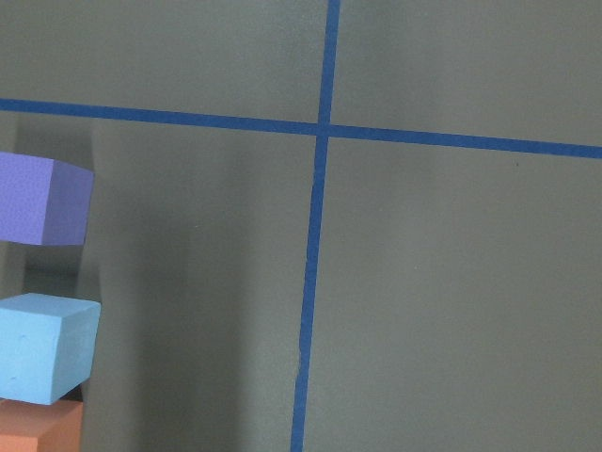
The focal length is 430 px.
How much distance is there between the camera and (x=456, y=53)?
14.14 inches

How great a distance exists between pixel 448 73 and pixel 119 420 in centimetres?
39.3

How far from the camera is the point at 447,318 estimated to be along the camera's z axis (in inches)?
14.03

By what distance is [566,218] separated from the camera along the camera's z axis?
35.7 centimetres

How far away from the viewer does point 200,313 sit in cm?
35.6

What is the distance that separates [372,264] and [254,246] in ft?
0.321

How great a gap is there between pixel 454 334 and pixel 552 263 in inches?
3.94

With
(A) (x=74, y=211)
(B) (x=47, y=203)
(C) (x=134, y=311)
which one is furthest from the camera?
(C) (x=134, y=311)

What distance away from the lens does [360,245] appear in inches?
14.06

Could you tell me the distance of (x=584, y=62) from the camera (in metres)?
0.359

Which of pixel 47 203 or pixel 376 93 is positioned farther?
pixel 376 93

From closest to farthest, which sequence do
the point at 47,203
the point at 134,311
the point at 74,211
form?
the point at 47,203, the point at 74,211, the point at 134,311

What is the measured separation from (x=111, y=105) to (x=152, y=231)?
109 millimetres

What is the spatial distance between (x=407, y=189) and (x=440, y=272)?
0.073 metres

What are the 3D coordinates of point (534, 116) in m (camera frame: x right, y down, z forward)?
(0.193, -0.089, 0.359)

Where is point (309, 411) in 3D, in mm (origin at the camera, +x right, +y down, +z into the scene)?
(7, 153, 355)

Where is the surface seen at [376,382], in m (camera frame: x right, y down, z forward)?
(0.062, 0.130, 0.356)

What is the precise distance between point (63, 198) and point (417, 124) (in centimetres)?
28.0

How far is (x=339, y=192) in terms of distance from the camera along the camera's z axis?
14.08 inches

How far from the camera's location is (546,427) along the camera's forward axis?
13.97 inches

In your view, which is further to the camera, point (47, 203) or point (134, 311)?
point (134, 311)

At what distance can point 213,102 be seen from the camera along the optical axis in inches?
14.10

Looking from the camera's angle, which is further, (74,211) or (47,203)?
(74,211)
